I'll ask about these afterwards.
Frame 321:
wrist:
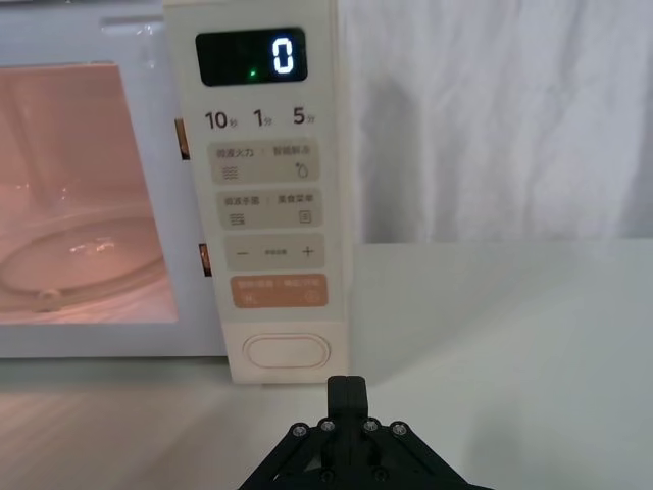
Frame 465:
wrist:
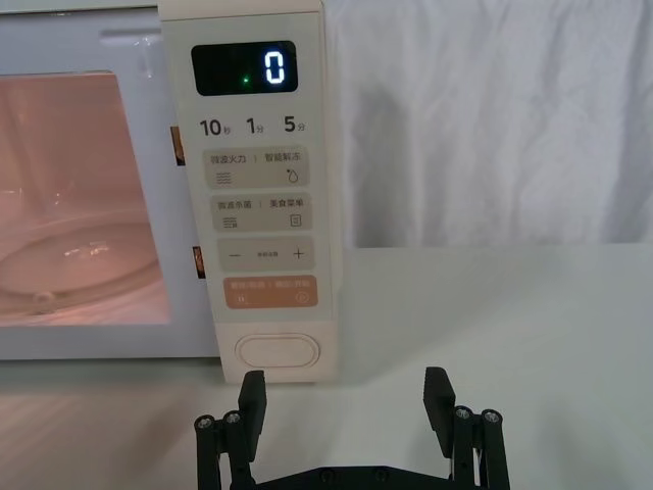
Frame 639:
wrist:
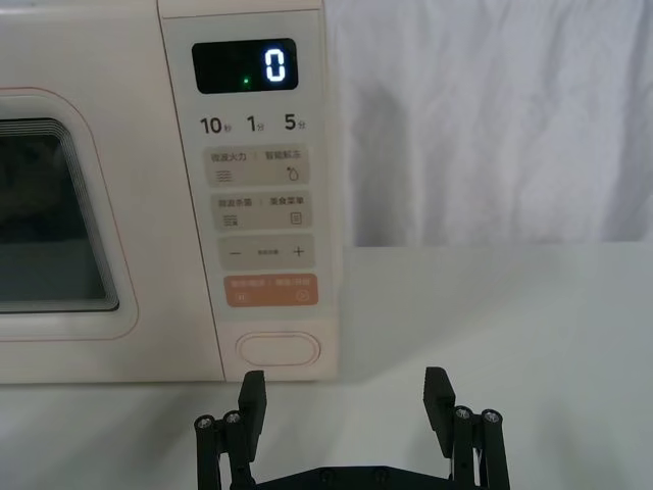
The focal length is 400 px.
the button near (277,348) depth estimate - 27.3 cm.
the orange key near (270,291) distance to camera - 25.4 cm.
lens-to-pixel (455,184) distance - 56.3 cm.
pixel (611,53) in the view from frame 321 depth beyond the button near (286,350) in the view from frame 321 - 21.3 cm.
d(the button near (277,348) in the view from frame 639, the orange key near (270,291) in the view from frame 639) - 4.5 cm.
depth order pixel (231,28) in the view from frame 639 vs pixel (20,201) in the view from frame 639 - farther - Pixel (20,201) in the view from frame 639.
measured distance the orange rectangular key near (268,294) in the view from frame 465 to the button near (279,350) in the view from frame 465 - 4.5 cm.
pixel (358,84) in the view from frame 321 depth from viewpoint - 50.7 cm.
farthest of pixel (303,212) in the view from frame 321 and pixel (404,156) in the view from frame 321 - Pixel (404,156) in the view from frame 321.
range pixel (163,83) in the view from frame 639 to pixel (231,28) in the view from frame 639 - 4.5 cm.
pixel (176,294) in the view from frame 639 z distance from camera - 25.8 cm.
